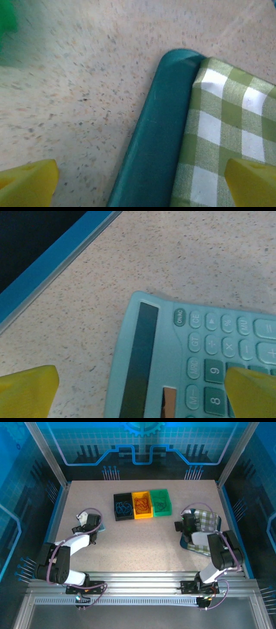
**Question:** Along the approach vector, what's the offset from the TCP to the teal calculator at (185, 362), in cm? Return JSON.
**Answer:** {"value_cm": 3.6}

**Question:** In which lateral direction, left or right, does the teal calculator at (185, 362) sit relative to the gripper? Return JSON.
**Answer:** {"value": "right"}

